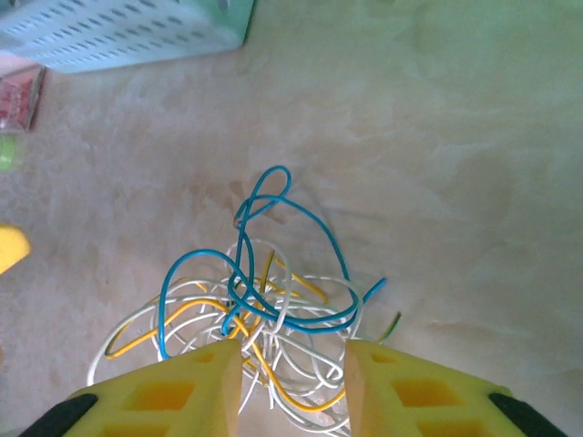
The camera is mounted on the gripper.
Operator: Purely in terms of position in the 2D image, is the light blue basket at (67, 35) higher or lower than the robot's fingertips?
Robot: higher
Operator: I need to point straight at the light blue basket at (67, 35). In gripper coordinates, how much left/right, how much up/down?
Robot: left 0.152m, then up 0.082m
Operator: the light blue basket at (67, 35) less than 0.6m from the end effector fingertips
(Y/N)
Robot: Y
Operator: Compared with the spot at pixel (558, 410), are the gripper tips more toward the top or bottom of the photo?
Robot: top
